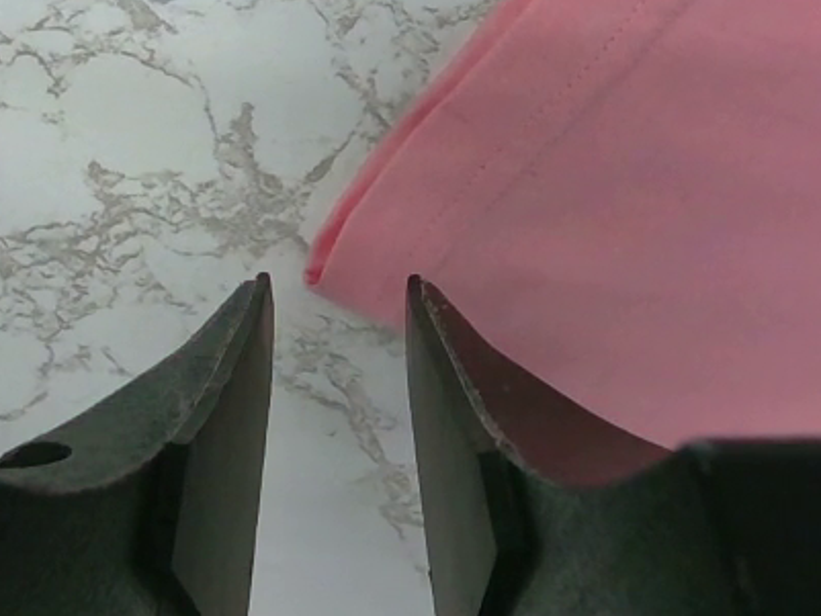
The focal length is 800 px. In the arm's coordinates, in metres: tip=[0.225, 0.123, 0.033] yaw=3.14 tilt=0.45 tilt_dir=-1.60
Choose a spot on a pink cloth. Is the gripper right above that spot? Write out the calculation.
Pink cloth: at (703, 179)
Going straight down, the gripper lands at: (335, 251)
Offset right in the picture ~ 0.076 m
Offset up in the picture ~ 0.016 m
Picture right, in the arm's axes = (cos(yaw), sin(yaw)) = (cos(3.14), sin(3.14)) = (-1.000, 0.002)
Picture up, in the arm's axes = (-sin(yaw), cos(yaw)) = (-0.002, -1.000)
Move = offset right * picture right + offset up * picture up = 0.076 * (-1.000, 0.002) + 0.016 * (-0.002, -1.000) = (-0.076, -0.016) m
New position = tip + move = (0.225, 0.123) + (-0.076, -0.016) = (0.149, 0.107) m
Length of the move = sqrt((-0.076)**2 + (-0.016)**2) = 0.078 m
Lined up (within 0.02 m)? 0.078 >= 0.02, so no
